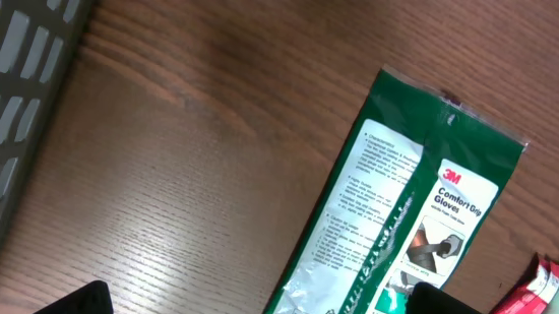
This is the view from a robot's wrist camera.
**Question:** If this photo were printed on thin paper and viewed from the printed side, on which side would the gray basket at column 2, row 41 be: left or right?
1) left
2) right
**Answer:** 1

**Question:** Seen from the camera, does reaching the long green pack from its right put the hand between the packet at column 519, row 310 and the long green pack?
1) no
2) yes
**Answer:** 2

**Question:** If I put my fingers on the right side of the packet at column 519, row 310, from the camera's view, are they between the packet at column 519, row 310 and the long green pack?
1) yes
2) no
**Answer:** 2

**Question:** To spot the gray basket at column 2, row 41 near the beginning of an edge-to-edge sweep of the photo, should the sweep begin at the left or right edge?
1) right
2) left
**Answer:** 2

